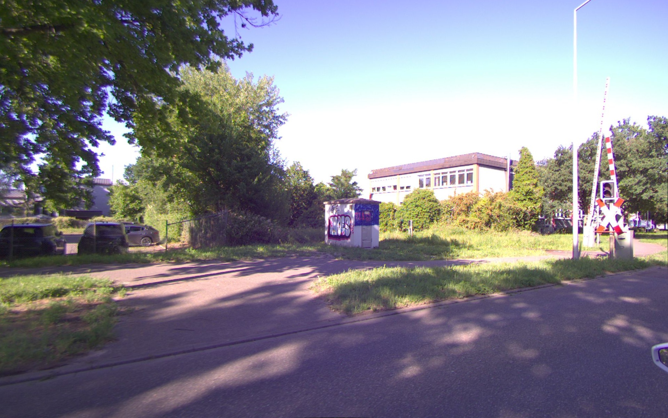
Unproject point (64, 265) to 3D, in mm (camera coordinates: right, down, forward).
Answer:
(-7408, 1411, 9315)

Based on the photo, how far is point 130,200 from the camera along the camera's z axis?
50.9 metres

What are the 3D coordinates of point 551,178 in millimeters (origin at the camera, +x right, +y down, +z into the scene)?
(20881, -3089, 33208)

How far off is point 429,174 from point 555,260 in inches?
1303

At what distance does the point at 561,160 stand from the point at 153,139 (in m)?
38.2

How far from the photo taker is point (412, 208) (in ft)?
104

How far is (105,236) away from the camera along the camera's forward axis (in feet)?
50.7

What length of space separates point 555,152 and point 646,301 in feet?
109

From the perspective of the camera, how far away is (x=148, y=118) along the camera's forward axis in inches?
329

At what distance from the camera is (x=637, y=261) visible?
1158 cm

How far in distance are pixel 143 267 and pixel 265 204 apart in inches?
498

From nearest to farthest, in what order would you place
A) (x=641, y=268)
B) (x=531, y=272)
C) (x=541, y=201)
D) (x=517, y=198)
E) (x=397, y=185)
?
(x=531, y=272)
(x=641, y=268)
(x=517, y=198)
(x=541, y=201)
(x=397, y=185)

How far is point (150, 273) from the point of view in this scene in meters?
8.35

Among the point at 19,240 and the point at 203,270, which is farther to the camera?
the point at 19,240

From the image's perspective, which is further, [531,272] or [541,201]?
[541,201]

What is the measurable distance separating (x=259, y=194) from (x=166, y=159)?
797 cm

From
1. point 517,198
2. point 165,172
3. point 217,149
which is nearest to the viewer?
point 217,149

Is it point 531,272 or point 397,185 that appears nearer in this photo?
point 531,272

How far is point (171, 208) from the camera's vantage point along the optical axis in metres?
32.5

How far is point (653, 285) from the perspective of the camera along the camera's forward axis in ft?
25.4

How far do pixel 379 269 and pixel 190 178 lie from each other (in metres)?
16.9

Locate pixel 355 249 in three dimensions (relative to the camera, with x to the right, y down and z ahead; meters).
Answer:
(0.79, 1.51, 14.05)

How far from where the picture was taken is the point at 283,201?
71.6 feet
